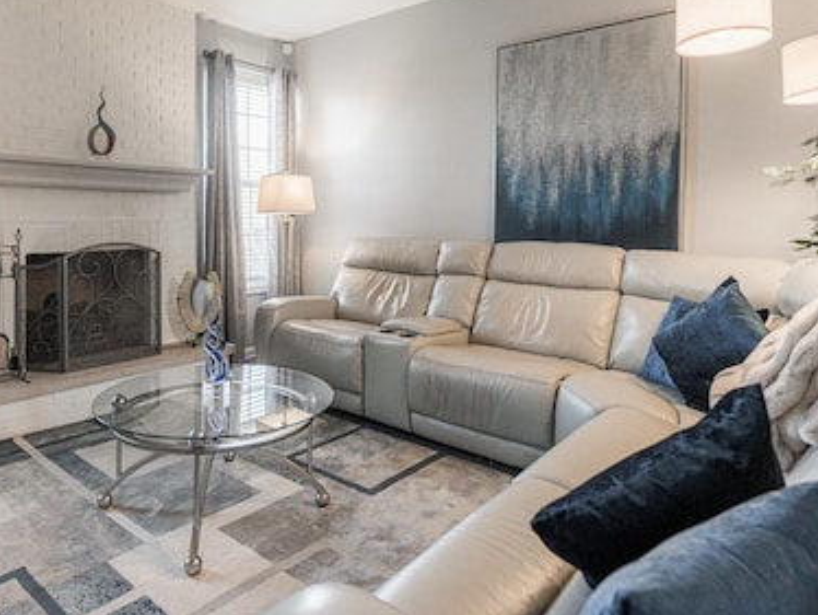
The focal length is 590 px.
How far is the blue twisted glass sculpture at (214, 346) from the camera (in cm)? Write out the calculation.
Endpoints: (215, 317), (218, 383)
Physical span ≈ 29.0 cm
Span in the image = √((218 − 215)² + (383 − 317)²) = 66 px
Depth = focal length × physical span / span in the image = 590 × 29.0 / 66 = 259.2 cm
